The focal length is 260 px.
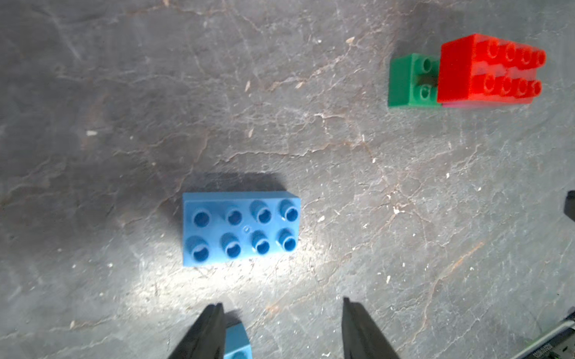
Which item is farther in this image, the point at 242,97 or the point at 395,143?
the point at 395,143

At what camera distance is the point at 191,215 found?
4.81 inches

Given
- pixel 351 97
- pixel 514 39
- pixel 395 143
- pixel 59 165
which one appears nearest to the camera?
pixel 59 165

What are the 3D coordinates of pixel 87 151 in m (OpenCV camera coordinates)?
(-0.094, -0.012, 0.117)

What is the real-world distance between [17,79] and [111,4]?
0.050m

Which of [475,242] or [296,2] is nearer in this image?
[296,2]

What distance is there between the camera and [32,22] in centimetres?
10.2

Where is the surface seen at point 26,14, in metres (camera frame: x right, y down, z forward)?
(-0.108, -0.063, 0.101)

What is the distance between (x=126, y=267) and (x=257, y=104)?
108 millimetres

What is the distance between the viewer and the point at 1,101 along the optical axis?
0.102m

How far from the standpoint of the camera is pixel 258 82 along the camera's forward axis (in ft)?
0.482

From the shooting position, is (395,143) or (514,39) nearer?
(395,143)

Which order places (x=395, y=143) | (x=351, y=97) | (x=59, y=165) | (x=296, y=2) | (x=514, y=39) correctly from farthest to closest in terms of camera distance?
1. (x=514, y=39)
2. (x=395, y=143)
3. (x=351, y=97)
4. (x=296, y=2)
5. (x=59, y=165)

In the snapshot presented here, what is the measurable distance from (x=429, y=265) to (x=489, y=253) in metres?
0.095

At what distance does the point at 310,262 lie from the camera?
0.181 metres

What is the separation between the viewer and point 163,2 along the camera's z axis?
0.398 feet

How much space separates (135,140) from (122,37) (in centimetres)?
4.5

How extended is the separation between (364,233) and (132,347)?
0.537ft

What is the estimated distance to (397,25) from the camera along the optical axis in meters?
0.184

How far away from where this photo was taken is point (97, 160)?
119mm

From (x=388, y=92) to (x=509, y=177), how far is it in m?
0.192

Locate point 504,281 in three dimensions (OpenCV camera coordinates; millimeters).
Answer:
(250, 110, 303)

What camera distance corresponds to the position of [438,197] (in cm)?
23.1
